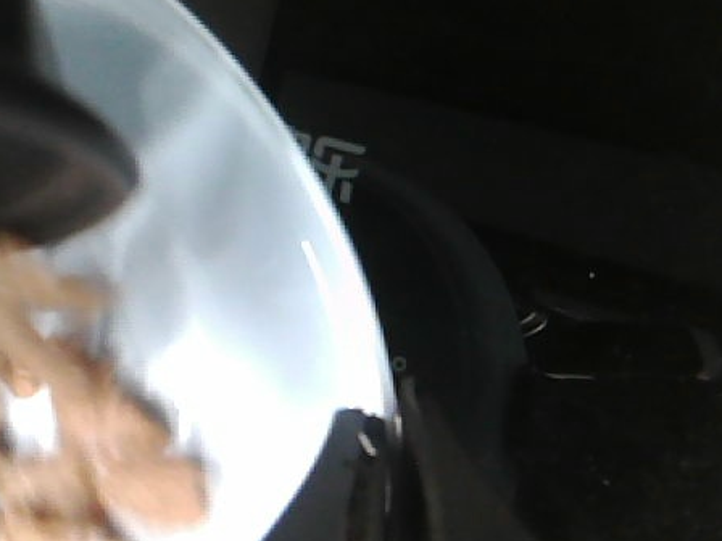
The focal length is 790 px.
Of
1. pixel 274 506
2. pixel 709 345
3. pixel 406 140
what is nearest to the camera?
pixel 274 506

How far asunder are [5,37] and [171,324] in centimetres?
5.6

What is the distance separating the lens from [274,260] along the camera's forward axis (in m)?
0.130

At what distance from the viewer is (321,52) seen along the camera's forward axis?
7.95 inches

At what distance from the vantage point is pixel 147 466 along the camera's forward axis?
144 millimetres

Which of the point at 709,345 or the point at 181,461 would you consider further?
the point at 709,345

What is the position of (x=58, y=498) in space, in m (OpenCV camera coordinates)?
(-0.053, 0.040, 0.141)

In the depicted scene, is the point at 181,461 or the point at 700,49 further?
the point at 700,49

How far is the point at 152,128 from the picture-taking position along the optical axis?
5.22 inches

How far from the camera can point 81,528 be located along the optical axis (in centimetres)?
14.2

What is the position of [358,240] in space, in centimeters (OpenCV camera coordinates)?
(-0.1, -0.7, 19.4)

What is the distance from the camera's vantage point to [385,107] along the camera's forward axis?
195 millimetres

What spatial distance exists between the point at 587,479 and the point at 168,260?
0.327ft

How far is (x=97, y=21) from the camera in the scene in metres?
0.120

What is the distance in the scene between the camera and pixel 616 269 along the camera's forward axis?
175 mm

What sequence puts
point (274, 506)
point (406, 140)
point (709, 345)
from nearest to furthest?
1. point (274, 506)
2. point (709, 345)
3. point (406, 140)

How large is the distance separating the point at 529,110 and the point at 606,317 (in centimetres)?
5.1

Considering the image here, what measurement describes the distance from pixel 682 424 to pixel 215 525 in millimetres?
98

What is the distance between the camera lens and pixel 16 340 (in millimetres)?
143

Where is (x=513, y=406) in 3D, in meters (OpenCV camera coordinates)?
(0.034, 0.030, 0.178)

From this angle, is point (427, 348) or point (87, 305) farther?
point (427, 348)

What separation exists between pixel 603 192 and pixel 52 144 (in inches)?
4.60
